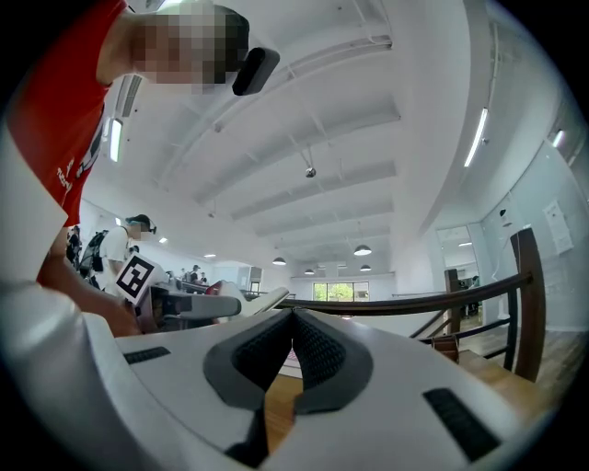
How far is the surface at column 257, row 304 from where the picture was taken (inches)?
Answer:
about 8.4 in
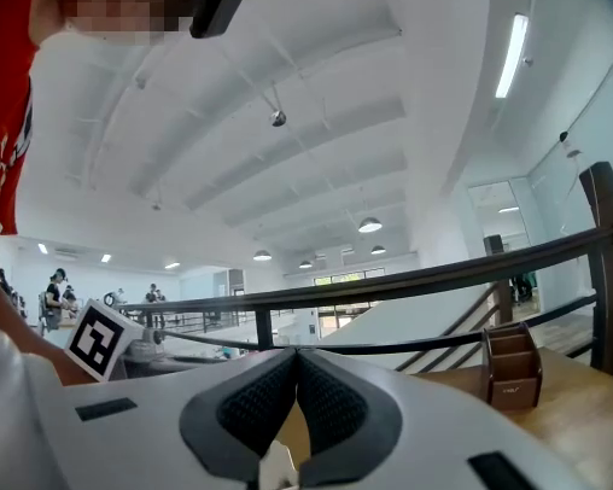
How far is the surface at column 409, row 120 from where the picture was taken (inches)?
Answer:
about 109.7 in
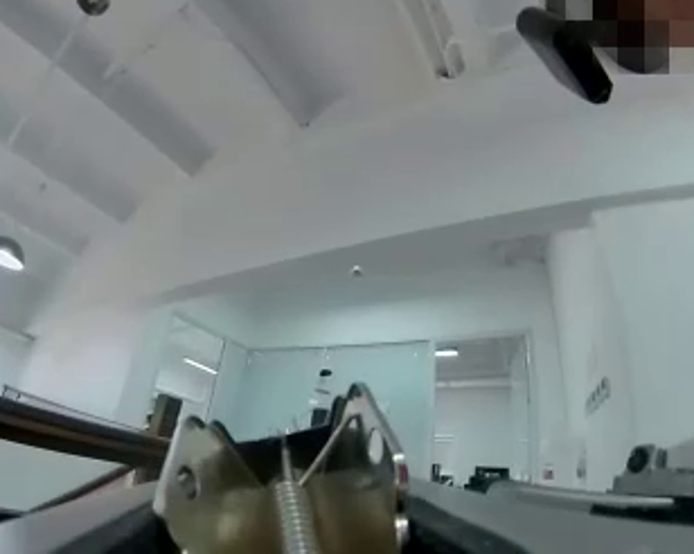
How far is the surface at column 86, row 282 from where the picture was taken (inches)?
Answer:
about 160.6 in
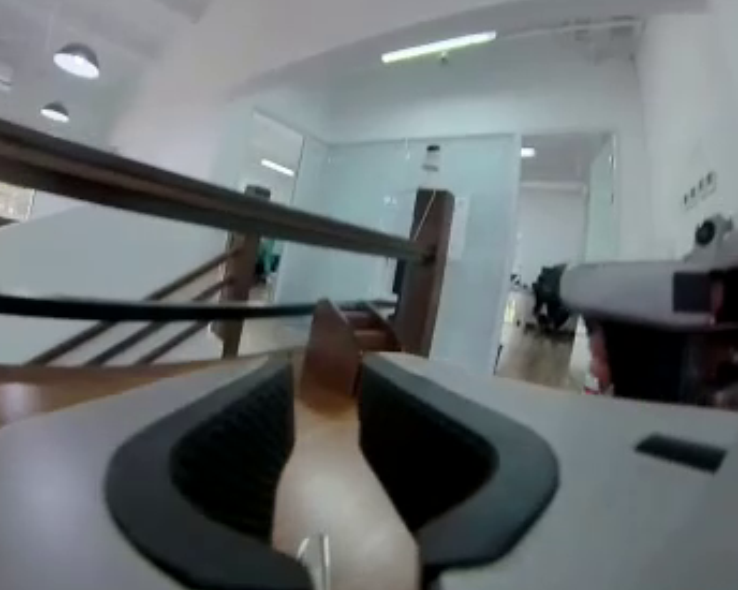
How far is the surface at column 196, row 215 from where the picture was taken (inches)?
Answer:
about 19.9 in
